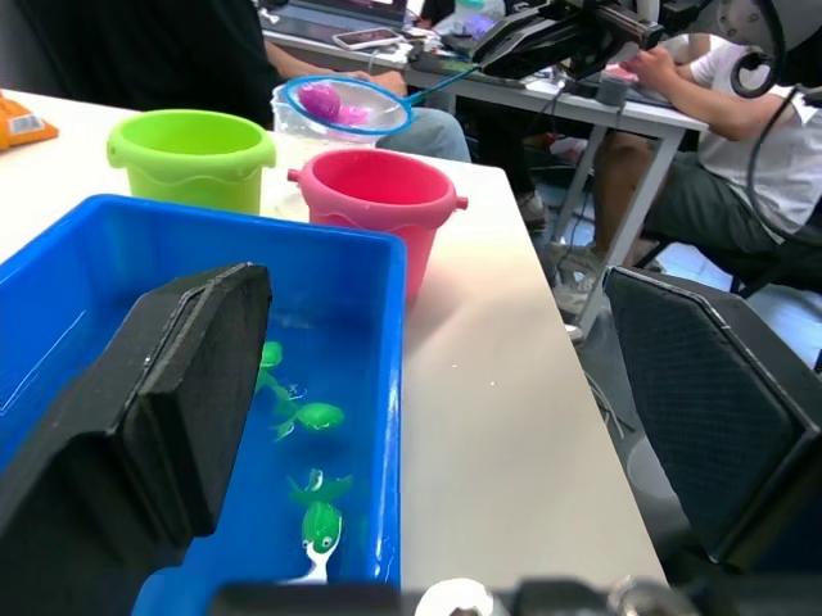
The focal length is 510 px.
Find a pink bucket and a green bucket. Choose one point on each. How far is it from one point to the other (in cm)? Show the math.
Pink bucket: at (364, 189), depth: about 41.2 cm
Green bucket: at (186, 157), depth: about 33.6 cm
Gap in the image plane: about 11.3 cm
Depth gap = 41.2 - 33.6 = 7.6 cm
Distance = sqrt(gap in the image plane^2 + depth gap^2) = sqrt(11.3^2 + 7.6^2) = 13.6 cm
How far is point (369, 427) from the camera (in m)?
0.263
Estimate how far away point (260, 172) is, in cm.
37.3
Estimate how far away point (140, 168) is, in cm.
33.7
